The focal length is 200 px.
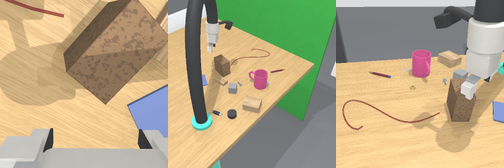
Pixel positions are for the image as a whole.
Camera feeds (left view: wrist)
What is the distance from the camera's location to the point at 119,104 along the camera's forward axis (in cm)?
28.2

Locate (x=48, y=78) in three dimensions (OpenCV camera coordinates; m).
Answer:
(-0.046, -0.008, 0.256)

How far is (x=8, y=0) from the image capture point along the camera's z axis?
0.712 feet

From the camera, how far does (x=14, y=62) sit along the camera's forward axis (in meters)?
0.243

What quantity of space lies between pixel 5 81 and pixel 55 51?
74 mm

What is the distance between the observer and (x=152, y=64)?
0.268 metres

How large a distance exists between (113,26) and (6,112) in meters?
0.185

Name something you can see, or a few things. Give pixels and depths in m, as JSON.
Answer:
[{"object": "box", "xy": [114, 48], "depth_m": 0.165}, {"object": "tile", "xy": [164, 110], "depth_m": 0.289}]

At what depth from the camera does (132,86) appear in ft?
0.902

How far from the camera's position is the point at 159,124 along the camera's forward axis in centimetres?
29.6

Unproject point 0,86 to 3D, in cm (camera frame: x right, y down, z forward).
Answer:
(-10.6, 0.3, 25.1)

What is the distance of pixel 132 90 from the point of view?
0.910 feet

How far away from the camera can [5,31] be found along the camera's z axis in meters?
0.231

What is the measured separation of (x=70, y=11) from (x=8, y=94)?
0.131 metres

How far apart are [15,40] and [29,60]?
28mm
